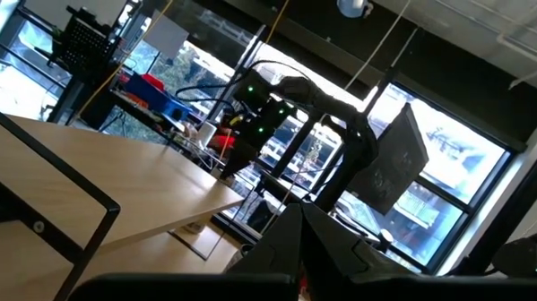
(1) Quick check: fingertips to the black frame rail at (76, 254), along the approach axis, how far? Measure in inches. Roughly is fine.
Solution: I'd say 2 in.
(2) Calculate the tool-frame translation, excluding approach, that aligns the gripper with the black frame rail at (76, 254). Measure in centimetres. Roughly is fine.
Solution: You'd move 13 cm left and 6 cm down.
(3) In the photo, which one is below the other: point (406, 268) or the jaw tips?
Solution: In the photo, point (406, 268) is below the jaw tips.
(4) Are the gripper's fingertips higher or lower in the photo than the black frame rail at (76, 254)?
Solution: In the photo, the gripper's fingertips appear higher than the black frame rail at (76, 254).
